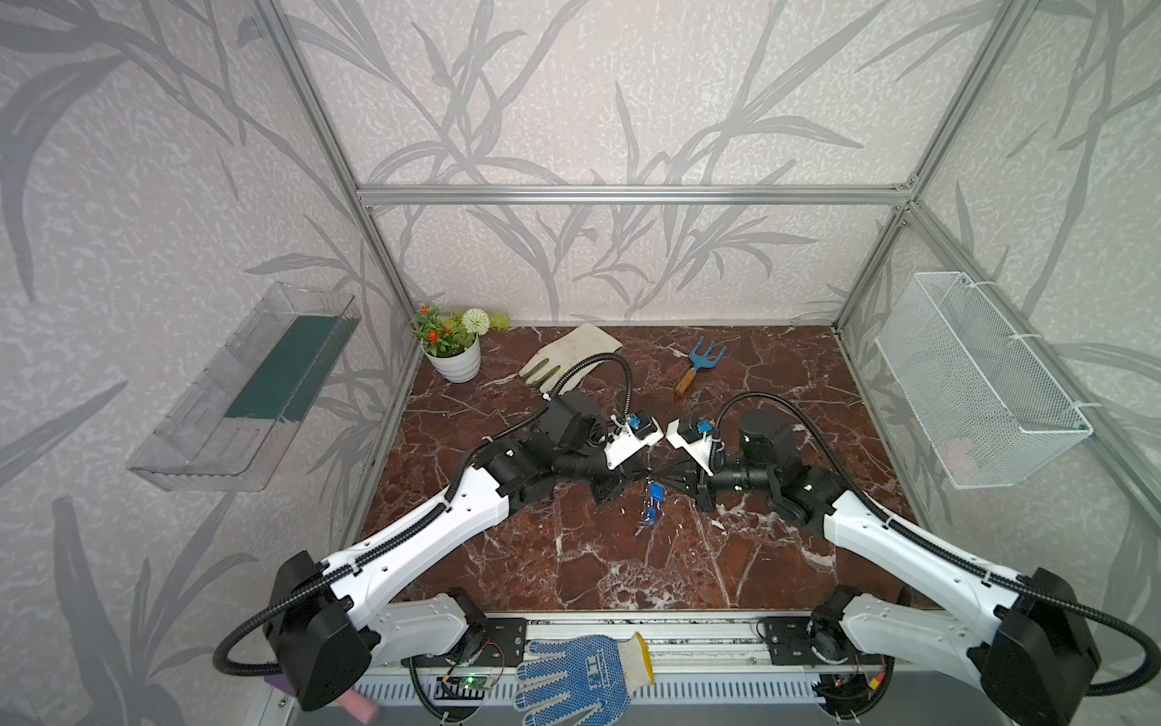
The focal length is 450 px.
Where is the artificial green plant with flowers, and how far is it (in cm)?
(448, 332), 99.7 cm
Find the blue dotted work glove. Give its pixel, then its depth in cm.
(605, 665), 72.5 cm
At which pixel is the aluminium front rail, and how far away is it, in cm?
(700, 663), 74.1 cm
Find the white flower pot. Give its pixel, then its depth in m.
(462, 367), 1.059 m
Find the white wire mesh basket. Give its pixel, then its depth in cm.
(995, 412), 64.0 cm
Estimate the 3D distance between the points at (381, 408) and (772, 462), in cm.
93.7
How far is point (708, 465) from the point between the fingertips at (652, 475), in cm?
11.6
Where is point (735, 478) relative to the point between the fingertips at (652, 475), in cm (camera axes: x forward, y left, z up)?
-7.6, -11.5, 1.5
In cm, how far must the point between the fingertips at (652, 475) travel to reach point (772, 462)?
20.2
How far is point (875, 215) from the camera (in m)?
1.043
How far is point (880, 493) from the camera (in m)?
0.930
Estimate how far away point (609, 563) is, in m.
0.839
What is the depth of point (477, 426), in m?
1.035
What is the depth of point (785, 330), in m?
1.237
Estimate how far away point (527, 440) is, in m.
0.587
